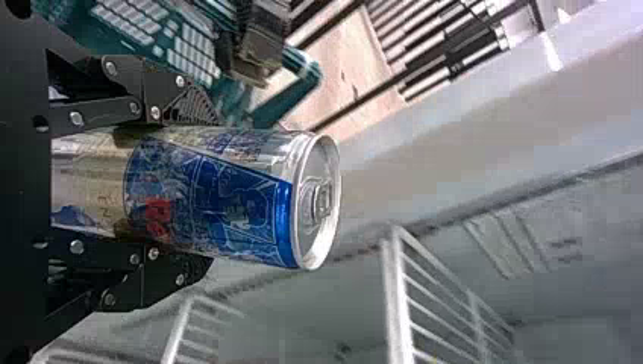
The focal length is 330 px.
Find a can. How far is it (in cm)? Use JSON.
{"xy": [222, 191], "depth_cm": 11.6}
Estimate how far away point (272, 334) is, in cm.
48.6
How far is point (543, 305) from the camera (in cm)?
39.5
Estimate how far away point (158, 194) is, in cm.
12.5
